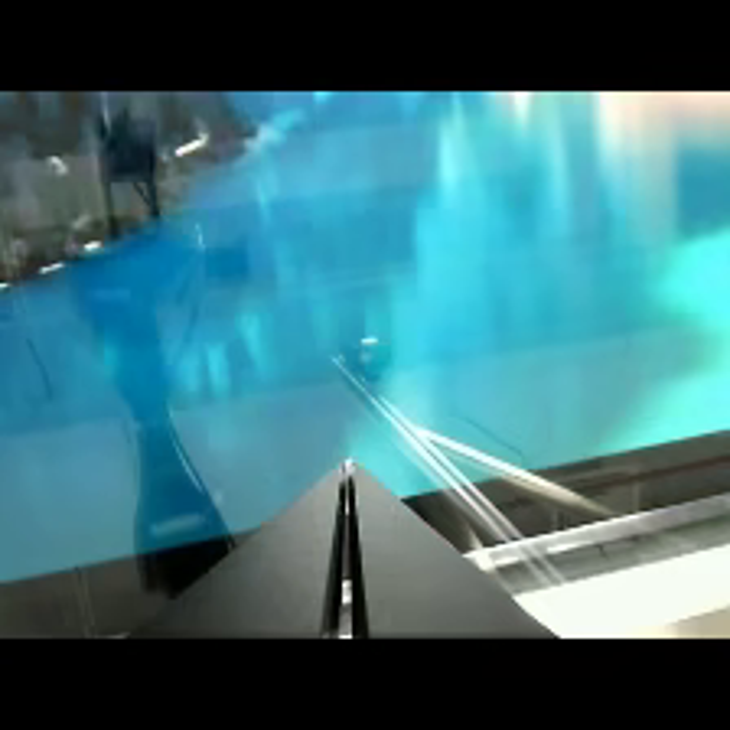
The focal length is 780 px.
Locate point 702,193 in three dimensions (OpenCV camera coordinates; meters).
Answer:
(0.179, -0.091, 0.386)

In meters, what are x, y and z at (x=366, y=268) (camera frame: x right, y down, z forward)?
(0.012, -0.050, 0.357)

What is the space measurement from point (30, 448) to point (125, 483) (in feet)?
0.145

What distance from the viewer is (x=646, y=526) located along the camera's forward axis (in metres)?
0.439

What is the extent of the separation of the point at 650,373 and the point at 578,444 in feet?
0.173

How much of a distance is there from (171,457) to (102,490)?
34mm

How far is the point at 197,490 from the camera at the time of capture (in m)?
0.369

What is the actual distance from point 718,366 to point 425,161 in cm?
20.0

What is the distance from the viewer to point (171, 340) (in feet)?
1.136

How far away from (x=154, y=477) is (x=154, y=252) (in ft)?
0.341

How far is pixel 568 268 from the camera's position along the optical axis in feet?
1.249

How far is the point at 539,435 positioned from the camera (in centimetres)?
40.4

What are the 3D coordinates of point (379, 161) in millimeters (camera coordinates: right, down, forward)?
(17, -95, 345)

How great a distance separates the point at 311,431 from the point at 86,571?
0.409 feet

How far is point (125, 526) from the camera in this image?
0.366m

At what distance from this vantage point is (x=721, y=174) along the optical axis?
0.386 m

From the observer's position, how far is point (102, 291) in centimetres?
33.3

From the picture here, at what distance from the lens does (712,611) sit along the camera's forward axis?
1.527ft
